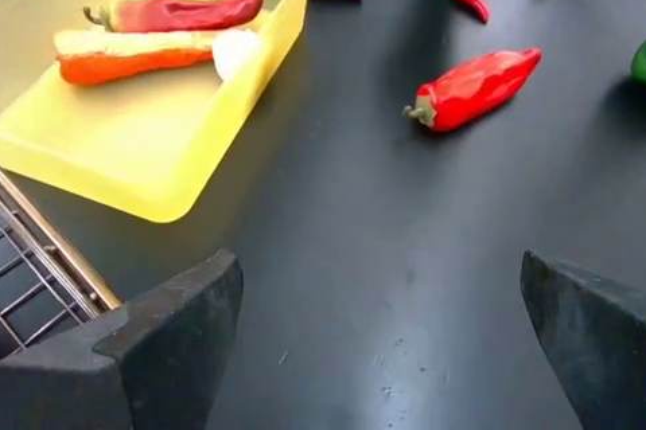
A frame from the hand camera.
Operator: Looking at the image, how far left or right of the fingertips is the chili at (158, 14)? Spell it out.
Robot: Left six inches.
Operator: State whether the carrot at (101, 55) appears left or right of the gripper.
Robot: Left.
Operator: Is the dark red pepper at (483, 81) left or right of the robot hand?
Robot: Right.
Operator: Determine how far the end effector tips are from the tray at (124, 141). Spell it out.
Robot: Eleven inches.
